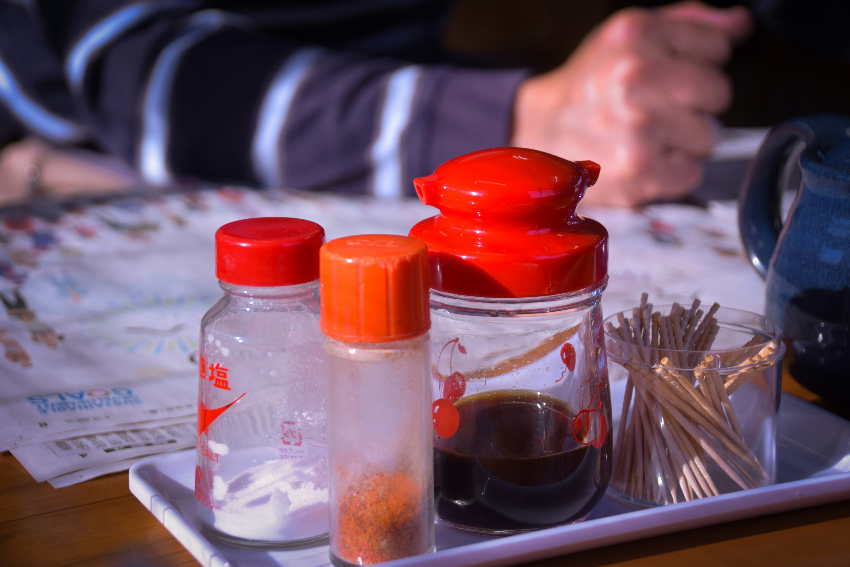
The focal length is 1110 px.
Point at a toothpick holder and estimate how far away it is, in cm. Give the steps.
Location: (693, 402)
Opposite edges: (679, 501), (696, 302)
Size in pixels = sqrt((696 - 679)**2 + (501 - 302)**2) = 200 px
Actual size ~ 7.0 cm
Depth = focal length * actual size / size in pixels = 1110 * 7.0 / 200 = 38.9 cm
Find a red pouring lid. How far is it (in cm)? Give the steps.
Location: (512, 224)
Opposite edges: (418, 223), (607, 236)
Size in pixels = sqrt((607 - 418)**2 + (236 - 223)**2) = 189 px
Actual size ~ 6.0 cm
Depth = focal length * actual size / size in pixels = 1110 * 6.0 / 189 = 35.2 cm
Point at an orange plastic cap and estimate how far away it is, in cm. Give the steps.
Location: (374, 288)
Opposite edges: (321, 286), (427, 290)
Size in pixels = sqrt((427 - 321)**2 + (290 - 286)**2) = 106 px
Actual size ~ 3.2 cm
Depth = focal length * actual size / size in pixels = 1110 * 3.2 / 106 = 33.5 cm
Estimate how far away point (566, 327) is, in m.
0.378
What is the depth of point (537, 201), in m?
0.348
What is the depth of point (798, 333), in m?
0.437
